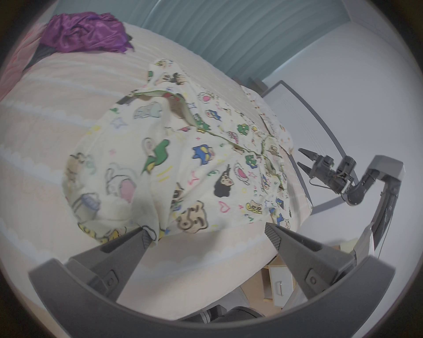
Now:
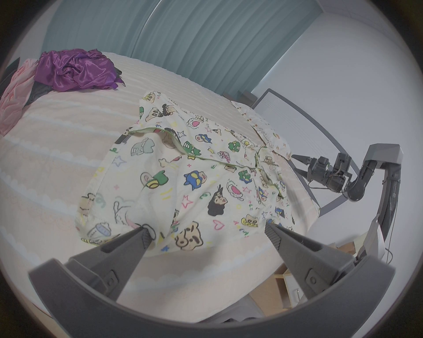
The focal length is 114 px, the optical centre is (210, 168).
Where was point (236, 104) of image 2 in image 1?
[245, 90]
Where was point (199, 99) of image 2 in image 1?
[210, 77]
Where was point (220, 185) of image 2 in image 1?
[229, 165]
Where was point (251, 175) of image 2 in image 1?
[257, 161]
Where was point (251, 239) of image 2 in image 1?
[254, 226]
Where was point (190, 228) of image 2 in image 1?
[194, 208]
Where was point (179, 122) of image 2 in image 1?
[190, 93]
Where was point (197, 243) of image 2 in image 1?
[202, 226]
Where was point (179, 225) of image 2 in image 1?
[182, 202]
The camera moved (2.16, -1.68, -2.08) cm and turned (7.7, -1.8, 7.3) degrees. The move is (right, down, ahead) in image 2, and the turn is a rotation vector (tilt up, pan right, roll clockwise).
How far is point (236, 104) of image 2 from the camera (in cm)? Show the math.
Same point in image 1: (245, 90)
Lens distortion: too large to triangulate
Depth: about 105.6 cm
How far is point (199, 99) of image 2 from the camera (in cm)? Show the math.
Same point in image 1: (210, 77)
Lens distortion: too large to triangulate
Depth: about 61.3 cm
